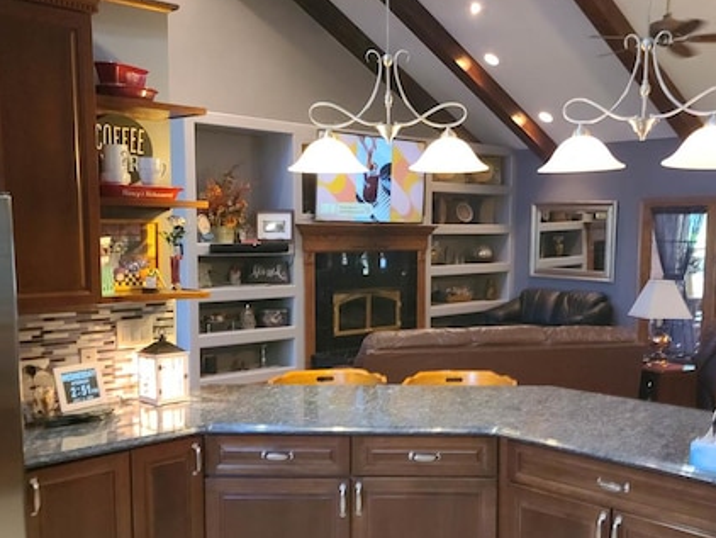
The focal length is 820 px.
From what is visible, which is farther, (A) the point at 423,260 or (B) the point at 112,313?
(A) the point at 423,260

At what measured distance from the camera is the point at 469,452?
3.07 meters

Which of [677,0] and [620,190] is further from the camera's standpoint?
[620,190]

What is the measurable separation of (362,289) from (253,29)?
116 inches

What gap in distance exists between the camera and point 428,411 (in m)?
3.33

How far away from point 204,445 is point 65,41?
159 centimetres

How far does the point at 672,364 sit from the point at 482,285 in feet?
15.5

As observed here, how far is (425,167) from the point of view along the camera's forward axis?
3.79 m

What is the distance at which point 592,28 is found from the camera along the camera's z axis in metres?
7.75

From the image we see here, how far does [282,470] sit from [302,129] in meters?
5.79

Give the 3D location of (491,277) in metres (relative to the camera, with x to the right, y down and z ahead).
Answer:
(1.82, 0.12, 11.14)

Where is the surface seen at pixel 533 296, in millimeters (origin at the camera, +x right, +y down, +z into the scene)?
(2263, 352, 10478)

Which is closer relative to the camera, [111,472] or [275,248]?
[111,472]

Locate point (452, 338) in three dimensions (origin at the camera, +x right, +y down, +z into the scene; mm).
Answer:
(626, 463, 5407)

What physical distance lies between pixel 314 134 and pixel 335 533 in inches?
241

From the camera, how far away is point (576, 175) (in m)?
10.2

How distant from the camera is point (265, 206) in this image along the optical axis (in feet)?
28.3

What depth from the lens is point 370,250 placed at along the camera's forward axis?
9.22m

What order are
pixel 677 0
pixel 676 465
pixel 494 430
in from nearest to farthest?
pixel 676 465 < pixel 494 430 < pixel 677 0

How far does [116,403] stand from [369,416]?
1.08 m

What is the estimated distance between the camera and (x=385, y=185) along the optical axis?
9200mm

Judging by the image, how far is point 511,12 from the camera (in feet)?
26.3

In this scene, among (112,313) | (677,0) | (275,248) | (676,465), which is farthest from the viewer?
(275,248)
